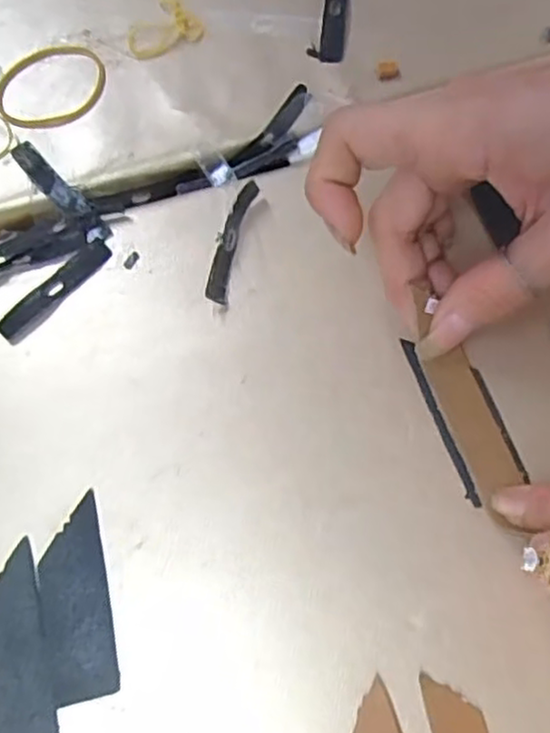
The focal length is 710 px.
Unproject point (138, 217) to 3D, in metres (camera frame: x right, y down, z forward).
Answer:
(-0.056, -0.062, 0.293)

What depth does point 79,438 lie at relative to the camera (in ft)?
0.866

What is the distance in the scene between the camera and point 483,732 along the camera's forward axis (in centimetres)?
22.6

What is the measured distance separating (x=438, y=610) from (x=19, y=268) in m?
0.203

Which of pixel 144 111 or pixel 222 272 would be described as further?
pixel 144 111

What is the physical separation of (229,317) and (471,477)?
108 mm

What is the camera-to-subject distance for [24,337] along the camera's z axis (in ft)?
0.912

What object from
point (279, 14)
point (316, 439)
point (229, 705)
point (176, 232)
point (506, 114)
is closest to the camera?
point (506, 114)

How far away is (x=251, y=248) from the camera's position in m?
0.287

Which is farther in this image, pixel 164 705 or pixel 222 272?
pixel 222 272

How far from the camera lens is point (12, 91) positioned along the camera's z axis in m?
0.308

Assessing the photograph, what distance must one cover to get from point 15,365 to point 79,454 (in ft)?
0.147

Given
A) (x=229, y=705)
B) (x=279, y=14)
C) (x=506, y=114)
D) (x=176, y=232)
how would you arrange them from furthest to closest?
(x=279, y=14) → (x=176, y=232) → (x=229, y=705) → (x=506, y=114)

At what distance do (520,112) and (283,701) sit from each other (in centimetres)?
19.6

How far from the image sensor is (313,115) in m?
0.299

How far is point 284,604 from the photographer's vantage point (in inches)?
9.48

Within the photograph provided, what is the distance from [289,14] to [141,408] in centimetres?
19.1

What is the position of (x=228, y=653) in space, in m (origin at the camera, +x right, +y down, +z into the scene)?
(-0.015, 0.095, 0.237)

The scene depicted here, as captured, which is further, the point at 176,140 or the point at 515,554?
the point at 176,140

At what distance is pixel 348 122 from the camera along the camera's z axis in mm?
217

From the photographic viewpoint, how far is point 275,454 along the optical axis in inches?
10.16

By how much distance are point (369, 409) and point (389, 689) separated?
93mm

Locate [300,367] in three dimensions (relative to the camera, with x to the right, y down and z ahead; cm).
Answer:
(1.0, 0.0, 27.0)
